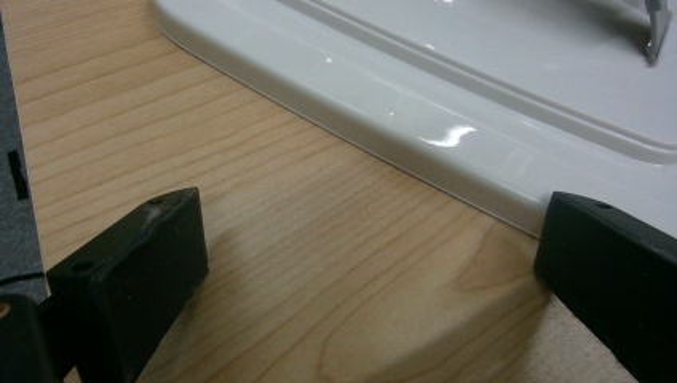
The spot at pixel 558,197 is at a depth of 7.9 cm.
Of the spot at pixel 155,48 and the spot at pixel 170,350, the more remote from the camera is the spot at pixel 155,48.
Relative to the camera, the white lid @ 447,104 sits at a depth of 10.8 cm.
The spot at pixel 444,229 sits 10.5 cm from the camera.
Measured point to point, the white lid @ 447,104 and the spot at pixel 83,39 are 14.4 cm apart.
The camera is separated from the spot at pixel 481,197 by 10.3 cm.
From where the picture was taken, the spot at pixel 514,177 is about 9.0 cm away.
